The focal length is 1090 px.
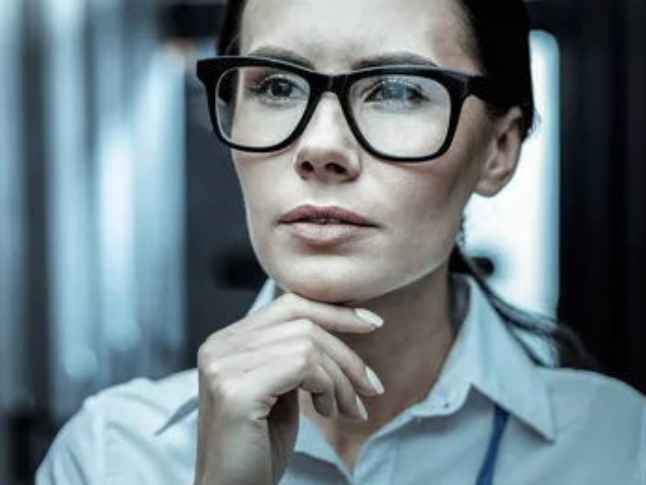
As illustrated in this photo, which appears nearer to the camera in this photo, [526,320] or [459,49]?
[459,49]

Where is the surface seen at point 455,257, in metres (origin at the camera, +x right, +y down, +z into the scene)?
(0.15, 0.02, 1.22)

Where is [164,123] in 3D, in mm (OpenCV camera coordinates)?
(-446, -335, 3099)

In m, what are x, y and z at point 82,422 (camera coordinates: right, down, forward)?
(-0.24, 0.18, 1.11)

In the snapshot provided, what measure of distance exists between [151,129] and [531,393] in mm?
2137

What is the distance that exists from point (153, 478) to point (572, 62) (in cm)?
224

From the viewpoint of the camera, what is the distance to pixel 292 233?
3.06 feet

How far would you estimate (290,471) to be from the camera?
1061mm

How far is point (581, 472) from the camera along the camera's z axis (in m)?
1.09

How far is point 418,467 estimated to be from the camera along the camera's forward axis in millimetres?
1063

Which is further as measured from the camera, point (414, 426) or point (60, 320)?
point (60, 320)

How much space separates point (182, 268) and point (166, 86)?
1.67ft

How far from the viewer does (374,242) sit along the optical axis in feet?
3.07

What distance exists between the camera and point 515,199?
278cm

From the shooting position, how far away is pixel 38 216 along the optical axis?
2.55 meters

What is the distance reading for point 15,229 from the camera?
2387 mm

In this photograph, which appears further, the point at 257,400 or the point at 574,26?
the point at 574,26

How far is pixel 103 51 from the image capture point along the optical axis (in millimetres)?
3110

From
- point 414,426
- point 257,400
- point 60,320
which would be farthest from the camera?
point 60,320

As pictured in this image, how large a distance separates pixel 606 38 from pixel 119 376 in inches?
66.1

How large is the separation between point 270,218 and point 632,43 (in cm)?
217

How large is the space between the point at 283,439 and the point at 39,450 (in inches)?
64.5

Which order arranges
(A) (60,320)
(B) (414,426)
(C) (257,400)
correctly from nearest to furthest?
1. (C) (257,400)
2. (B) (414,426)
3. (A) (60,320)
